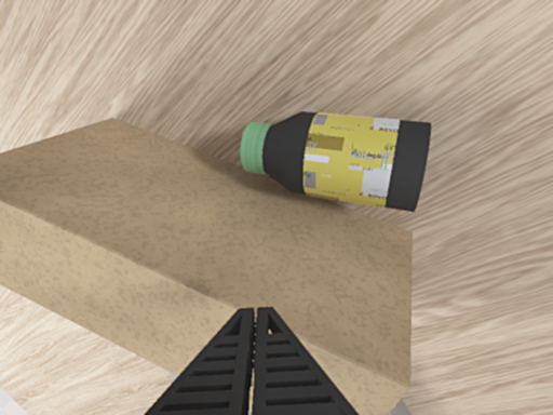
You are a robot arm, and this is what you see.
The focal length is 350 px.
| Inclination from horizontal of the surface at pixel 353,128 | 63° |
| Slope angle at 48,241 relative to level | 0° |
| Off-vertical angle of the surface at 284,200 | 0° |
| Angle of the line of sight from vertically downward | 33° |
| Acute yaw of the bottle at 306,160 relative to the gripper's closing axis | 4° |
